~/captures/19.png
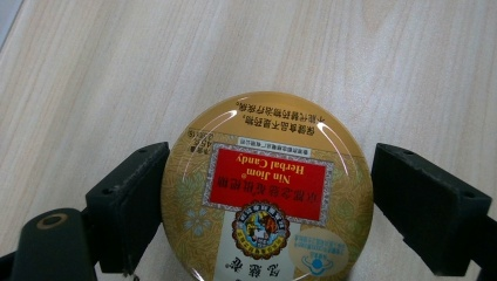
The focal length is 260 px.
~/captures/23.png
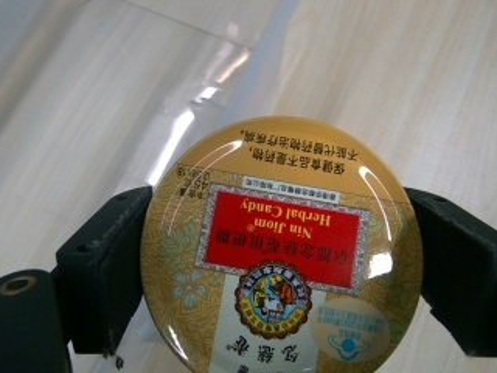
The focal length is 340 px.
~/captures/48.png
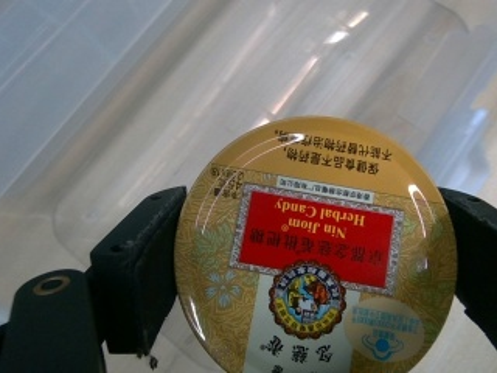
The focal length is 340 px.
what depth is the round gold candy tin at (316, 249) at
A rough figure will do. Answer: The depth is 8 centimetres.
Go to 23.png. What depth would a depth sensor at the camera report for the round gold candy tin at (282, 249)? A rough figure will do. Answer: It's about 8 centimetres away.
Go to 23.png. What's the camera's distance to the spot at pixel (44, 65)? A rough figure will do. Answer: About 26 centimetres from the camera.
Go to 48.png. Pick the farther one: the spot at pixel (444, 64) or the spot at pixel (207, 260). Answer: It would be the spot at pixel (444, 64).
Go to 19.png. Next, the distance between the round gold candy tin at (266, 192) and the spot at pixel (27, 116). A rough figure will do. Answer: It's about 11 centimetres.
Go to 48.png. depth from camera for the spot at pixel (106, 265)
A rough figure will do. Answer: That's 7 centimetres.
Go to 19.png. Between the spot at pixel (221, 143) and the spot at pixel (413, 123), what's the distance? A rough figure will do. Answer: approx 9 centimetres
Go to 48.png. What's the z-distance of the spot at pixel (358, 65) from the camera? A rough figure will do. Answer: Depth: 24 centimetres.
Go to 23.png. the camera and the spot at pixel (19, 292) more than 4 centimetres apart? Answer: Yes.
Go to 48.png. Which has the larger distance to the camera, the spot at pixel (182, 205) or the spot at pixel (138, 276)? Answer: The spot at pixel (182, 205) lies farther out.
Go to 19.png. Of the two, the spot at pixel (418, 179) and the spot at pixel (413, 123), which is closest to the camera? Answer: The spot at pixel (418, 179) is closer.
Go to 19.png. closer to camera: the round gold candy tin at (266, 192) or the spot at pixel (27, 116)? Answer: the round gold candy tin at (266, 192)
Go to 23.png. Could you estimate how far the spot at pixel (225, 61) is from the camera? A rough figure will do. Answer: Estimated at 25 centimetres.
